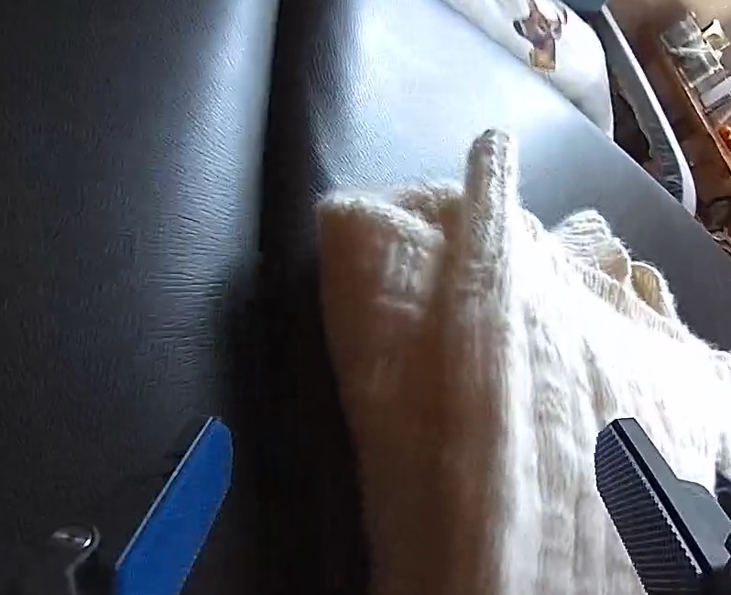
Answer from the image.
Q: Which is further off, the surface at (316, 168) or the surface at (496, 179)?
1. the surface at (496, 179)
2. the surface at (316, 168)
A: 2
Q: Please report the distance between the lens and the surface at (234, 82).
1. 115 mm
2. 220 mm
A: 2
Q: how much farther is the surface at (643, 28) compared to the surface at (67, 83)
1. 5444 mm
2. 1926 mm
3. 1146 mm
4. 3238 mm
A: 3
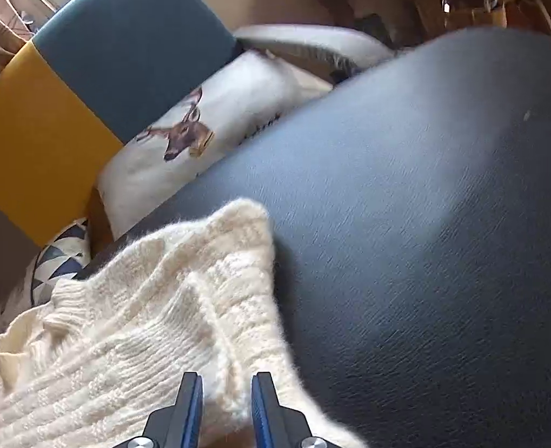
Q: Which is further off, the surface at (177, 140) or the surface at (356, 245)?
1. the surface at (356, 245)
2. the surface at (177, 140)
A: 2
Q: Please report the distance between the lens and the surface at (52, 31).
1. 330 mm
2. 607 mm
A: 2
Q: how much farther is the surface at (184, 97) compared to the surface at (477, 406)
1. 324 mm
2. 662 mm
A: 2
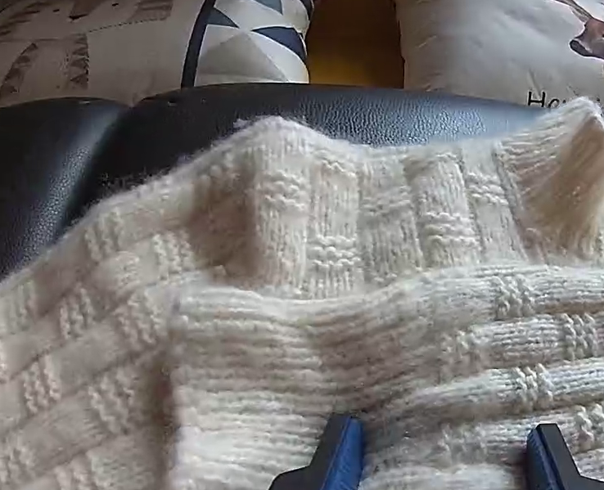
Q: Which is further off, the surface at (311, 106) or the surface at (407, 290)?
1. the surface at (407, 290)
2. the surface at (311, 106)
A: 2
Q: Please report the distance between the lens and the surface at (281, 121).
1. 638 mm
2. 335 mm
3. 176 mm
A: 3
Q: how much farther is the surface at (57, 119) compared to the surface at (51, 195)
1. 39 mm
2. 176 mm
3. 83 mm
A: 1
